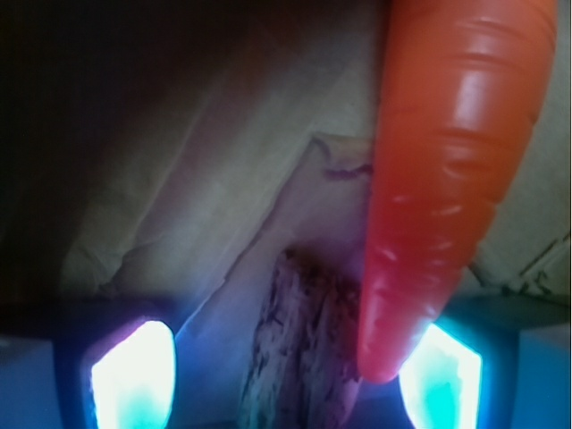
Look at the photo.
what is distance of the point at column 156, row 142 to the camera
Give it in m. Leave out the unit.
0.06
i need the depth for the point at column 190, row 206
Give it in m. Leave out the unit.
0.06
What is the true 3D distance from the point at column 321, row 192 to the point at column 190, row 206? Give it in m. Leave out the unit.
0.03
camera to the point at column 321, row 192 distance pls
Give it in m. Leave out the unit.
0.06
